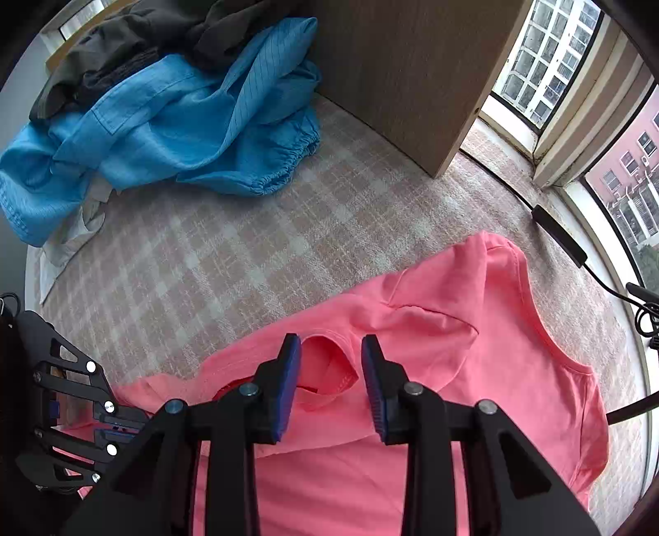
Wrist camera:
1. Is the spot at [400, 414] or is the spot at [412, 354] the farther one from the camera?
The spot at [412, 354]
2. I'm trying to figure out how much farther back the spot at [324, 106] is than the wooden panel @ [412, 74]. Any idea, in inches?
~4.1 inches
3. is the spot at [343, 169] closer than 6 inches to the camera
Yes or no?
No
